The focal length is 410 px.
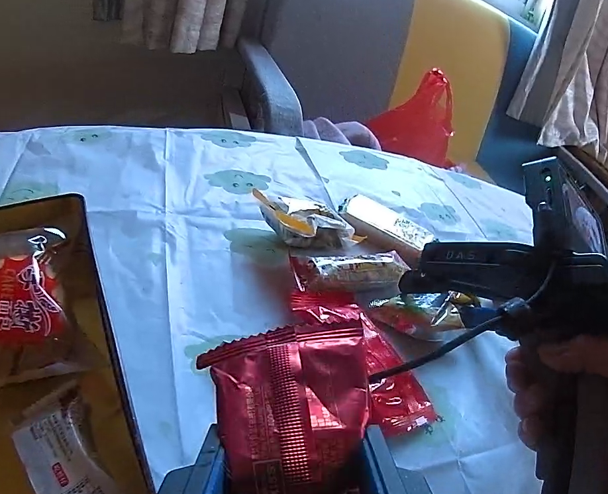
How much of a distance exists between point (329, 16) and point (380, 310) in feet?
3.181

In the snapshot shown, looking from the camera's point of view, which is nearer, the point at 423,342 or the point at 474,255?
the point at 474,255

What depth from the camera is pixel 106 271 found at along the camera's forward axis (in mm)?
272

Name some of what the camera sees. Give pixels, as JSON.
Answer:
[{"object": "clear cake wrapper", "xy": [21, 306]}]

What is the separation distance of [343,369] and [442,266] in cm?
14.9

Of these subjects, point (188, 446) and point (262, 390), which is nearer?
point (262, 390)

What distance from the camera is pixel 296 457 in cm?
9.4

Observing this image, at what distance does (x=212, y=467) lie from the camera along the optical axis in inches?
3.36

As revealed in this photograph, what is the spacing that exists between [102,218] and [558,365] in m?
0.340

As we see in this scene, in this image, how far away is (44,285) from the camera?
0.185 meters

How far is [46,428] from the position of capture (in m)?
0.157

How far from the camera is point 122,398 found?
0.147m

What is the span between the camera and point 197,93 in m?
1.292

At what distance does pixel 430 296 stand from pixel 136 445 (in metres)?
0.243

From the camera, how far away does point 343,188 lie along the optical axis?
17.91 inches

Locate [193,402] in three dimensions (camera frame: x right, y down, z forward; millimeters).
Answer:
(-63, 87, 211)

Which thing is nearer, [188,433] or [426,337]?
[188,433]

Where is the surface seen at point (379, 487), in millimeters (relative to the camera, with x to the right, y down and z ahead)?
(18, 54, 80)
